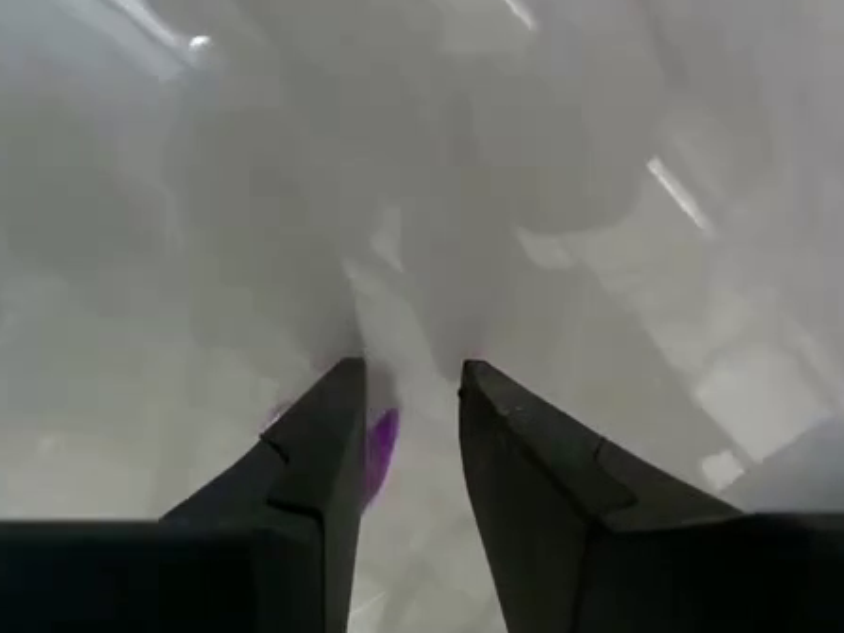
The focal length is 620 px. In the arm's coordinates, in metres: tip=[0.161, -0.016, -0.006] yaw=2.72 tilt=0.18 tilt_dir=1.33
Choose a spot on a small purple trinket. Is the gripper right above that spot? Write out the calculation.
Small purple trinket: at (382, 443)
Going straight down, the gripper lands at: (425, 381)
Error right in the picture ≈ -0.008 m
Error up in the picture ≈ -0.014 m
Picture right, in the arm's axes = (cos(yaw), sin(yaw)) = (cos(2.72), sin(2.72)) = (-0.912, 0.409)
Picture up, in the arm's axes = (-sin(yaw), cos(yaw)) = (-0.409, -0.912)
Move = error right × picture right + error up × picture up = -0.008 × (-0.912, 0.409) + (-0.014) × (-0.409, -0.912) = (0.013, 0.009) m
Target = tip + move = (0.161, -0.016) + (0.013, 0.009) = (0.174, -0.007) m
Distance to move = √(0.013² + 0.009²) = 0.016 m
Lined up (within 0.02 m)? 0.016 < 0.02, so yes
